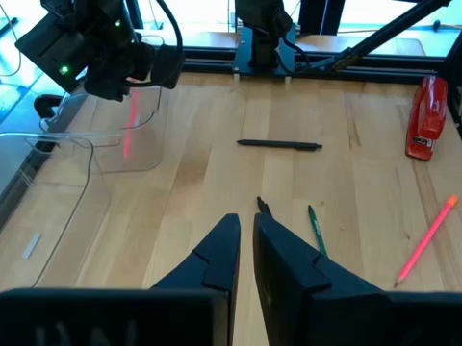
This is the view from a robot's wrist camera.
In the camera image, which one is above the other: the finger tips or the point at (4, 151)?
The point at (4, 151)
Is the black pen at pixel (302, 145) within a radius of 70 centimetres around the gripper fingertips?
Yes
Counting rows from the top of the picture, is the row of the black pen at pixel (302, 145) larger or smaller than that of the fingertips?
Smaller
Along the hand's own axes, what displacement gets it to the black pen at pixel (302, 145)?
Right: 13.2 centimetres, down: 7.7 centimetres, forward: 42.1 centimetres
